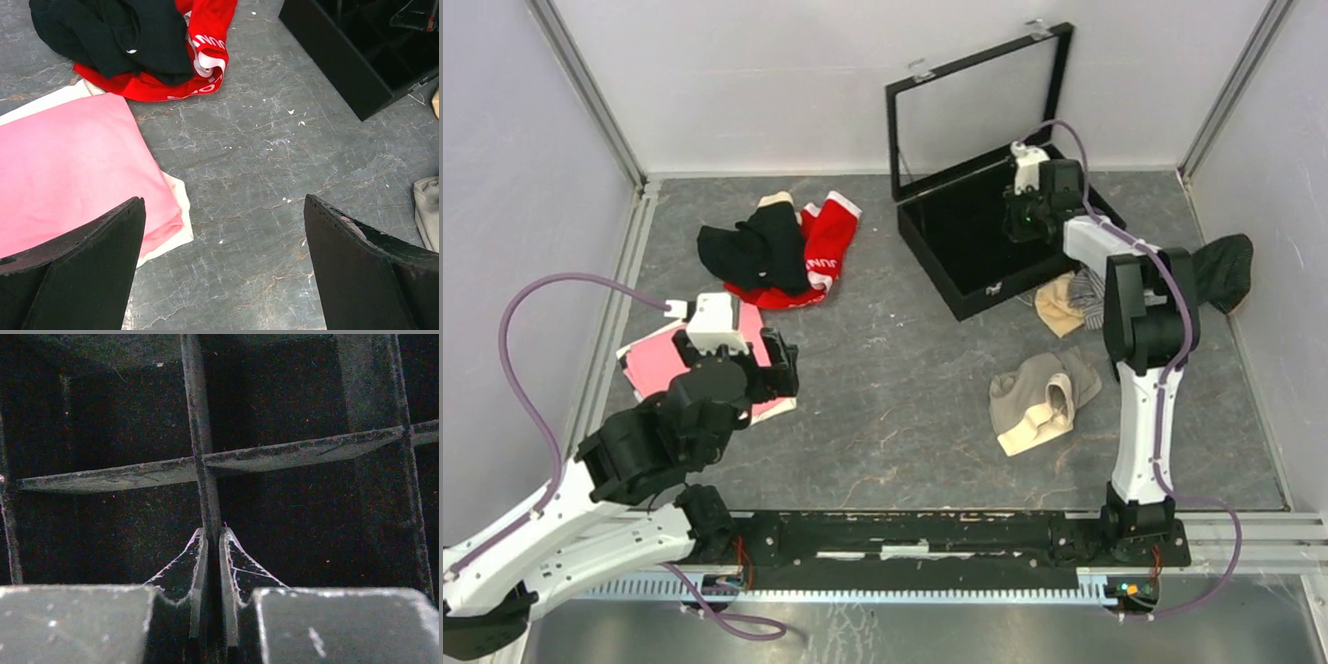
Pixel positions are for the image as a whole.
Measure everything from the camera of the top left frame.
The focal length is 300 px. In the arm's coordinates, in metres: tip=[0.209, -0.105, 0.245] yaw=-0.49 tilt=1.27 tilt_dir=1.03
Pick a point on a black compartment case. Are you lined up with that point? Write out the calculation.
Black compartment case: pixel (337, 61)
Where the gripper would land, going straight down: (193, 251)
Gap right in the picture: about 0.213 m
Gap up in the picture: about 0.283 m
Picture right, in the arm's axes = (cos(yaw), sin(yaw)) = (cos(-0.49), sin(-0.49)) = (0.882, -0.471)
Picture up, in the arm's axes = (-sin(yaw), cos(yaw)) = (0.471, 0.882)
Move = gap right * picture right + gap up * picture up = 0.213 * (0.882, -0.471) + 0.283 * (0.471, 0.882) = (0.321, 0.149) m
New position = tip + move = (0.209, -0.105) + (0.321, 0.149) = (0.530, 0.044) m
Distance to move = sqrt(0.321^2 + 0.149^2) = 0.354 m
Lined up (within 0.02 m)? 0.354 >= 0.02, so no
